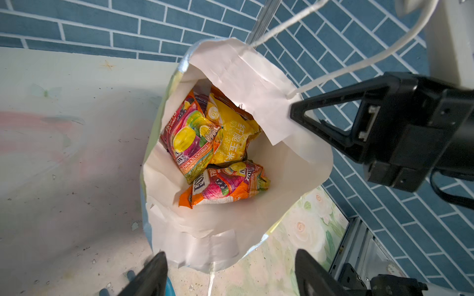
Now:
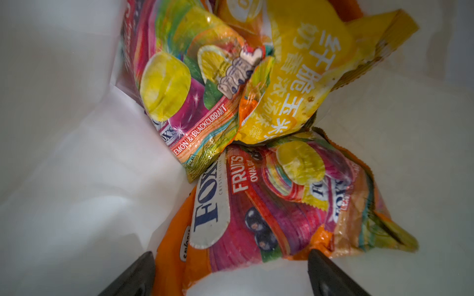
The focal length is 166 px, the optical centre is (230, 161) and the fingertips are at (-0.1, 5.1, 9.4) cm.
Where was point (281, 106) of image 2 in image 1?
[229, 146]
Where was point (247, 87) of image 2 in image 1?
[215, 137]
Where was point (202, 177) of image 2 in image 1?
[193, 178]
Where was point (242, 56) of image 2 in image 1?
[214, 128]
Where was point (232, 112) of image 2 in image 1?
[210, 147]
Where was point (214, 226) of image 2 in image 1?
[203, 187]
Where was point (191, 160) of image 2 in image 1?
[190, 172]
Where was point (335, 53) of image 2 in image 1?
[244, 129]
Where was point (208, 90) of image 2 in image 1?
[201, 139]
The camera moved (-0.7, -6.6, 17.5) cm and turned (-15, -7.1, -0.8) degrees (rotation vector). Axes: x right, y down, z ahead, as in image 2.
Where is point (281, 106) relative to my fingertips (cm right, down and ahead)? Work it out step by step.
Match in image 1: (229, 146)
Lens distortion: small, but non-square pixels can throw off triangulation
Depth ~ 12.1 cm
Right of the camera ~ 3.7 cm
Down from the camera ~ -3.8 cm
Offset = (right, down, depth) - fingertips = (3.7, -3.8, 12.1) - (-0.1, 5.1, 9.4) = (3.8, -8.9, 2.7) cm
If I closed now, would that point be between the fingertips? no
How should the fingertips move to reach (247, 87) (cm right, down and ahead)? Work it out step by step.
Match in image 1: (215, 137)
Lens distortion: small, but non-square pixels can throw off triangulation
Depth ~ 10.4 cm
Right of the camera ~ 1.0 cm
Down from the camera ~ -4.3 cm
Offset = (right, down, depth) - fingertips = (1.0, -4.3, 10.4) - (-0.1, 5.1, 9.4) = (1.1, -9.4, 1.0) cm
If I closed now, would that point be between the fingertips? no
